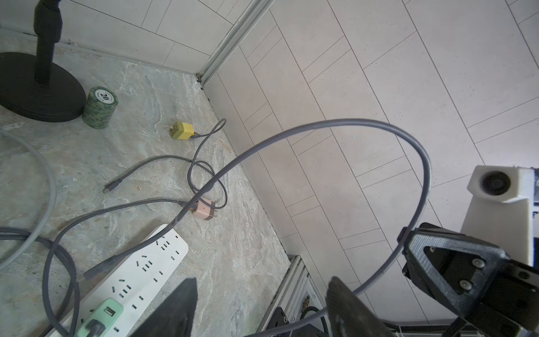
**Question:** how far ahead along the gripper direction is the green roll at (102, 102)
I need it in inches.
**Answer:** 10.8

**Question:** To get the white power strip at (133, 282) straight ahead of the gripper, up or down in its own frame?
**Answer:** down

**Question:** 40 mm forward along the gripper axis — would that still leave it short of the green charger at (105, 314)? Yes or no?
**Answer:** Yes.

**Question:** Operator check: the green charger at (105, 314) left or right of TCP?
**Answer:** left

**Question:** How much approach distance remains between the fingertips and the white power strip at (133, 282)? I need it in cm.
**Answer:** 12.5

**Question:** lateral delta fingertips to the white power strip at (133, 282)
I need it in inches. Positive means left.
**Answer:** +7.7

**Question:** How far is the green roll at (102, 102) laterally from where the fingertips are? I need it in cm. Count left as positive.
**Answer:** +26.9

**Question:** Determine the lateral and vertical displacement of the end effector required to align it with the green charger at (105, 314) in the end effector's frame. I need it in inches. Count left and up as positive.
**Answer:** [+8.1, -6.9]

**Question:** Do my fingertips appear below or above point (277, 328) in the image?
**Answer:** Above.

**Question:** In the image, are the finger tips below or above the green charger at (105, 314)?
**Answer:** Above.

